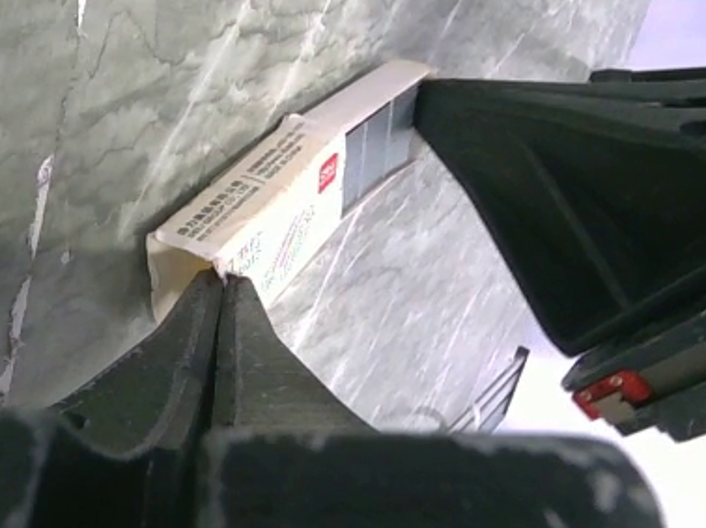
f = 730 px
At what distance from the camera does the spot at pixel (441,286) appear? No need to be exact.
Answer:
37 centimetres
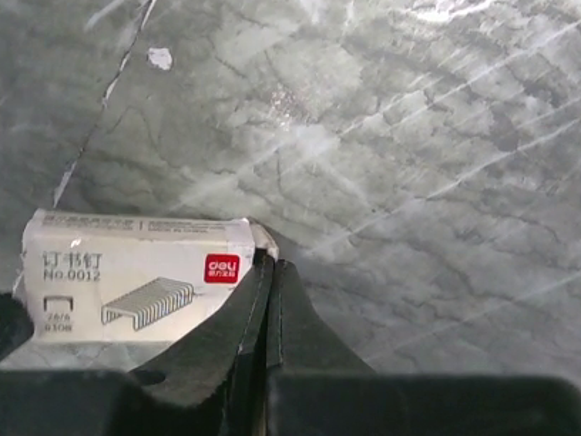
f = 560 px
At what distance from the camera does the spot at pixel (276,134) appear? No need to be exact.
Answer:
14 centimetres
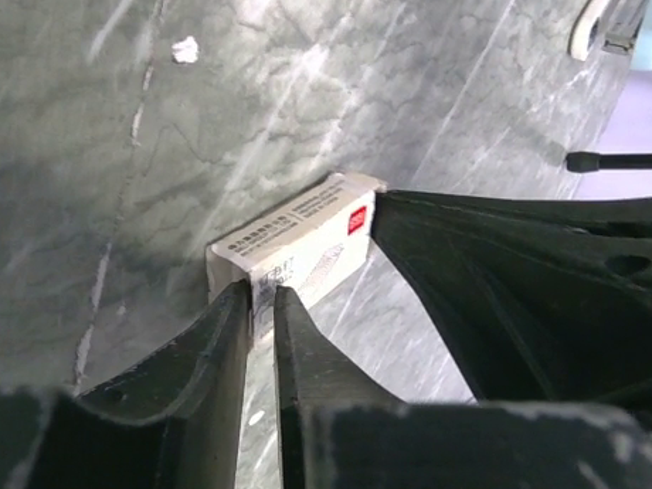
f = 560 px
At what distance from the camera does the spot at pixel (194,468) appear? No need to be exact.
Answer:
7 centimetres
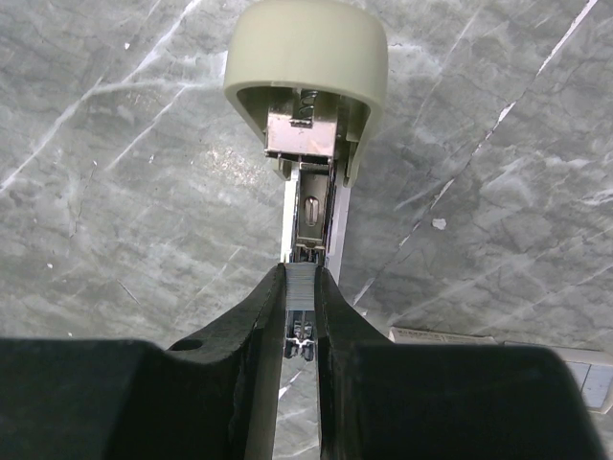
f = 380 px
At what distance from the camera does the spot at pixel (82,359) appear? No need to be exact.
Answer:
3 centimetres
